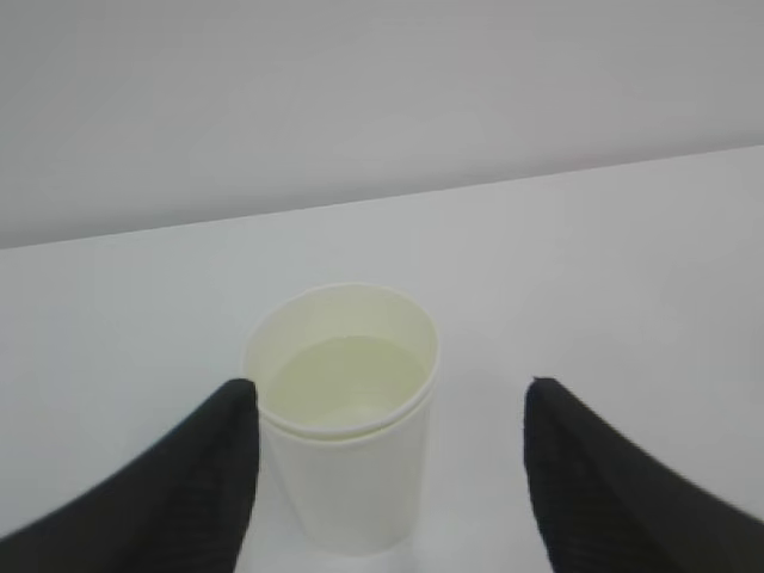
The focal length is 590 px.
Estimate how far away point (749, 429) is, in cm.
26.8
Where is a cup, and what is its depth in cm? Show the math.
Position in the image: (340, 361)
Endpoints: (317, 543), (351, 285)
Apparent size = sqrt((351 - 317)^2 + (543 - 285)^2) = 260 px
True size ≈ 10.2 cm
Distance from the camera = focal length * true size / apparent size = 590 * 10.2 / 260 = 23.1 cm
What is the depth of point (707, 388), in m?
0.289
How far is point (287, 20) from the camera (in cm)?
39.9
